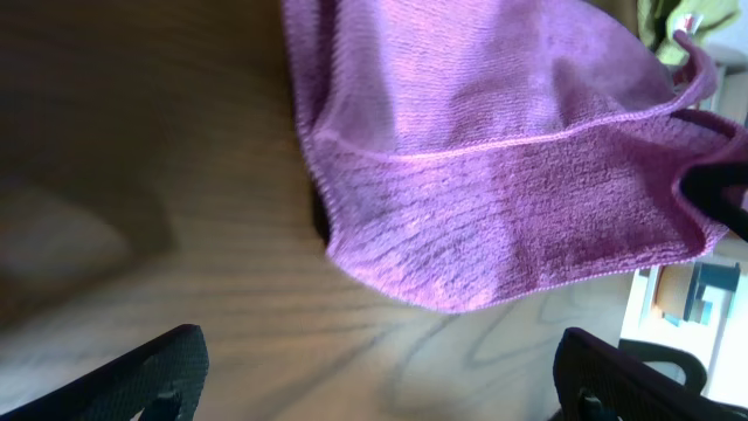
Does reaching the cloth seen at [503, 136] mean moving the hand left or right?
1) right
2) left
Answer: 1
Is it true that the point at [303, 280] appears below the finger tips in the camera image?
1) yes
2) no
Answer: 2
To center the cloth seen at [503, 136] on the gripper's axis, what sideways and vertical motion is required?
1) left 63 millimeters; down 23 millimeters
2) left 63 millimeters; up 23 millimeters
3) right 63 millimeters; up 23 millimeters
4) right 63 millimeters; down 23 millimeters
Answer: 3
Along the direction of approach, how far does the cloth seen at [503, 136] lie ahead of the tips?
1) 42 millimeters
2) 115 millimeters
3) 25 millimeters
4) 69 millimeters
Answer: 2
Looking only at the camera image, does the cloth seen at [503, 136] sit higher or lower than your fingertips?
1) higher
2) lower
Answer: 1
